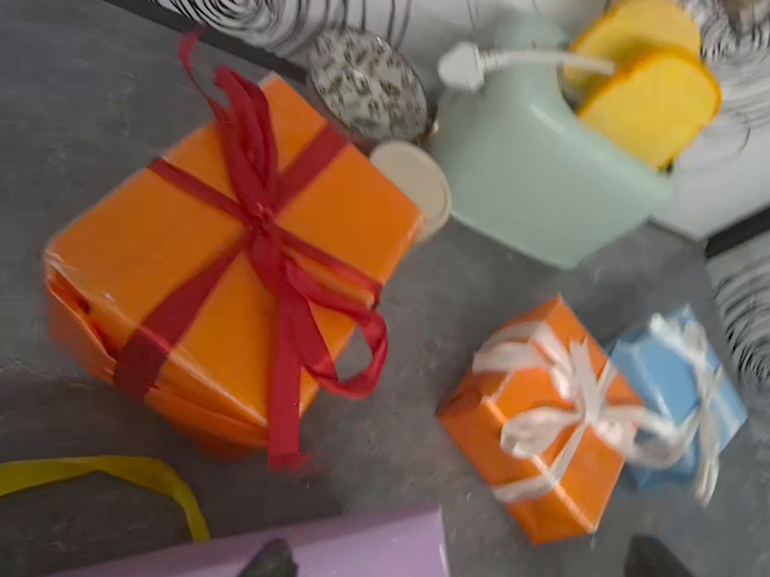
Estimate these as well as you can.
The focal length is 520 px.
The looped bow at <522, 345> — how far ahead of the fingertips along the approach axis? Measure in meters. 0.284
Does the smaller orange cube at <553, 515> lie closer than 0.6 m to the tips of the claw? (Y/N) Y
lateral offset of the looped bow at <522, 345> from the gripper fingers? Measure in meters. right by 0.052
I need to know whether the dark red bow at <266, 188> is less than 0.5 m from the hand's fingertips. (Y/N) Y
